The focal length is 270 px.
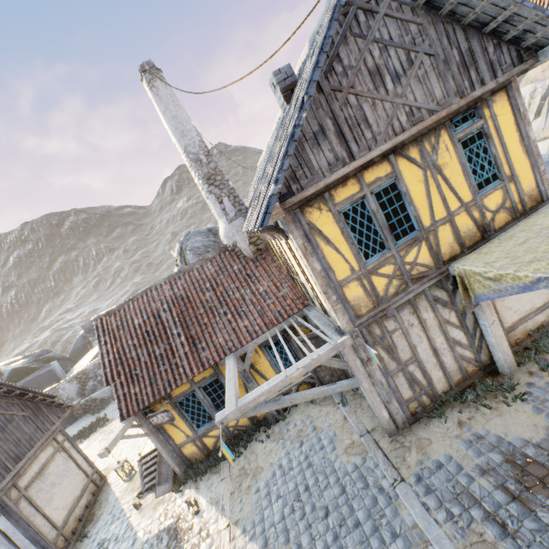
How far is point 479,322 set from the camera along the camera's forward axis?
6297mm

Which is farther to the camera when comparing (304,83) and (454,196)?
(454,196)

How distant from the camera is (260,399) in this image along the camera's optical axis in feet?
19.2

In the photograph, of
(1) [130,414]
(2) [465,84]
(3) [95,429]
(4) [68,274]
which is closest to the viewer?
(2) [465,84]

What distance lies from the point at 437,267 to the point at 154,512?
10.6m

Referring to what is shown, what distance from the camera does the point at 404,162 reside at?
5.68 m

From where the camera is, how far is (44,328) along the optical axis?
5531 centimetres

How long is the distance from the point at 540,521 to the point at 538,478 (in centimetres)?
67

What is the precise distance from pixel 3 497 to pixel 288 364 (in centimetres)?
904

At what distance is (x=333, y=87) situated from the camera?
16.3 ft

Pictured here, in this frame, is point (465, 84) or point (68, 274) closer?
point (465, 84)

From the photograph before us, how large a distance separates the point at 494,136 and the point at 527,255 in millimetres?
2888

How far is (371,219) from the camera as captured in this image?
572cm

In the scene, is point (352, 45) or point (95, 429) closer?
point (352, 45)

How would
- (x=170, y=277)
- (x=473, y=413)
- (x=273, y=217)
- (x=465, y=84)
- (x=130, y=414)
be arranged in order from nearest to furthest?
(x=273, y=217) → (x=465, y=84) → (x=473, y=413) → (x=130, y=414) → (x=170, y=277)

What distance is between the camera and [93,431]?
53.9 feet

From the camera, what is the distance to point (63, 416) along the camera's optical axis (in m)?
11.1

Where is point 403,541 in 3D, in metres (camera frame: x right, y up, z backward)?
(2.25, -4.65, -4.78)

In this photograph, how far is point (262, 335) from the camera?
8.55 meters

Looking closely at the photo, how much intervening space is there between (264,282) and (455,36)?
24.2ft

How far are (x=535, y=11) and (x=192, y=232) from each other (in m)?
17.3

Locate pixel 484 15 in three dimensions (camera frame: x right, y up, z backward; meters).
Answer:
(3.82, 4.73, -5.00)

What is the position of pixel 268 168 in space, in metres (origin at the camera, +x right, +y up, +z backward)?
(-0.16, 2.60, -6.74)
